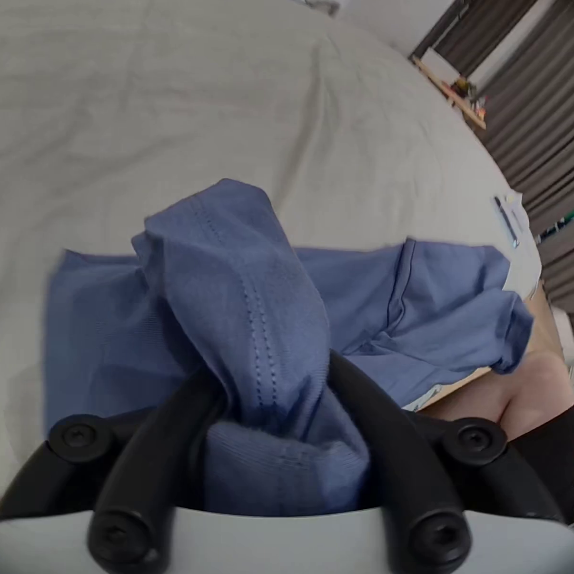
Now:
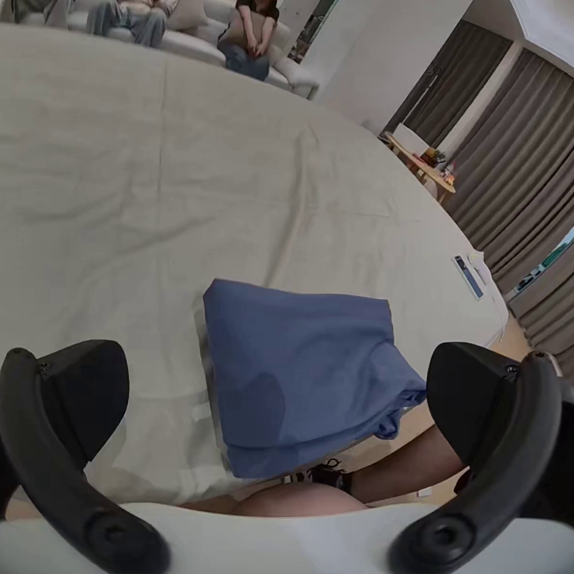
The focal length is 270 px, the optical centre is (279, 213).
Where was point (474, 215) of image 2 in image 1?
[500, 157]
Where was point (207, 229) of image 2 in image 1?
[186, 148]
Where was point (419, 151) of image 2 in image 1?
[449, 79]
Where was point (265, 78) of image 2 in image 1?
out of view
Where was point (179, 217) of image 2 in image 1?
[147, 134]
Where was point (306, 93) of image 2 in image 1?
[326, 10]
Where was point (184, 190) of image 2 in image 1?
[159, 101]
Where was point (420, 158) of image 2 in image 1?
[451, 87]
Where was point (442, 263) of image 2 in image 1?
[480, 203]
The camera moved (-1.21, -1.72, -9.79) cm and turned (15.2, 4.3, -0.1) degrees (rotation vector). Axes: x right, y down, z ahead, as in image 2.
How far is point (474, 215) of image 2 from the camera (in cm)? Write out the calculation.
In image 1: (500, 157)
Lens distortion: too large to triangulate
Estimated depth: about 268.5 cm
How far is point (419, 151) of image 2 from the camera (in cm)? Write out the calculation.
In image 1: (449, 79)
Lens distortion: too large to triangulate
Estimated depth: about 198.8 cm
